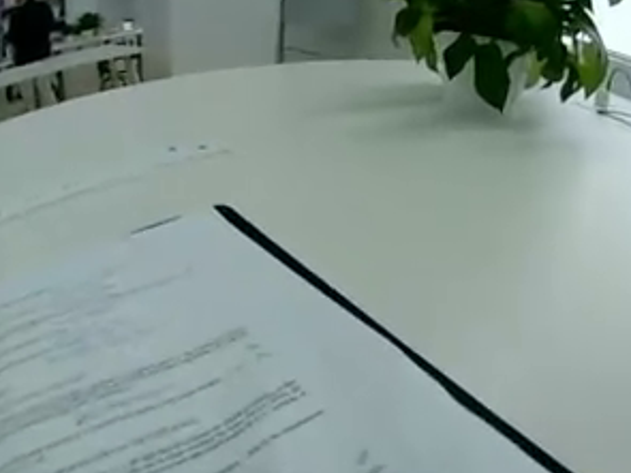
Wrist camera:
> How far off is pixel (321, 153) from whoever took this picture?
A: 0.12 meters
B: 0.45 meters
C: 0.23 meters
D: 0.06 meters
B
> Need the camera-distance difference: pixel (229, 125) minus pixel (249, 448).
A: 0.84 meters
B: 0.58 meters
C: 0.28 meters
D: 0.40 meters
D
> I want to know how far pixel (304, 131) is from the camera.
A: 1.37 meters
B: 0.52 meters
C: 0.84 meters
B
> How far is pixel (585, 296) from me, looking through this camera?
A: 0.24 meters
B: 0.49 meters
A
